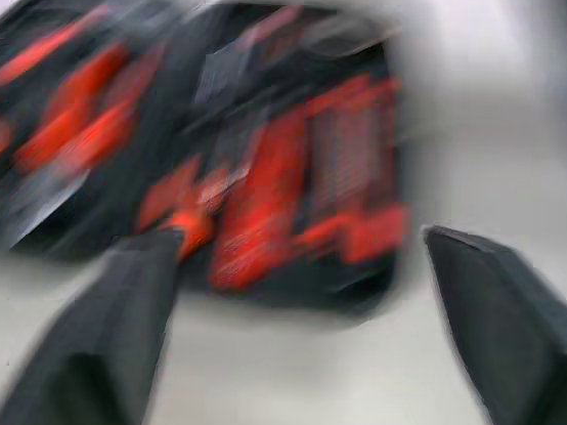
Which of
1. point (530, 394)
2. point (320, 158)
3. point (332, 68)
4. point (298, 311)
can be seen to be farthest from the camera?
point (332, 68)

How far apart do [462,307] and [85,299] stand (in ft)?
0.245

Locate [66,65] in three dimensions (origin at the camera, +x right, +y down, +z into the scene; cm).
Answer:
(-13.5, -9.2, 24.6)

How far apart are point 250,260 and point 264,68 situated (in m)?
0.136

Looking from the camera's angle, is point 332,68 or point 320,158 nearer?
point 320,158

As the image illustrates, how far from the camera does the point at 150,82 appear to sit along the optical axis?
0.791 feet

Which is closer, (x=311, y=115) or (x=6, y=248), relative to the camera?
(x=6, y=248)

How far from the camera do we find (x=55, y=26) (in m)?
0.271

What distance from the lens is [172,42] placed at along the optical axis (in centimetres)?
26.4

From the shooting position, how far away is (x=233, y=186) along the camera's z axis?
20.9 centimetres

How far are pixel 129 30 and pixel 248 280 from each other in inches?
7.67

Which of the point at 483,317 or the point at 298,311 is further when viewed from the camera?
the point at 298,311

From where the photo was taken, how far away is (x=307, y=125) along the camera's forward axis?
0.236m

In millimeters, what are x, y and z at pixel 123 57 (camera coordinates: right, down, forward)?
(-100, -97, 251)

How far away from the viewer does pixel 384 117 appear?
0.242 m

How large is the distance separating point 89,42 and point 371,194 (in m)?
0.204

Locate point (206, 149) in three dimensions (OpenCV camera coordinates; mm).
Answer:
(-43, -35, 223)

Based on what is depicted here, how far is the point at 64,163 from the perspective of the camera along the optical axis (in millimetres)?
208

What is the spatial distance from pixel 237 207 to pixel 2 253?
0.113m

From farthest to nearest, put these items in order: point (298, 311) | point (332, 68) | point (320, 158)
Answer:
1. point (332, 68)
2. point (320, 158)
3. point (298, 311)

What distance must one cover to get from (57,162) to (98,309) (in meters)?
0.173

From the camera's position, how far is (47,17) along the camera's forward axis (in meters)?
0.277

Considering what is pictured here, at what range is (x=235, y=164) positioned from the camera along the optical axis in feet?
0.713
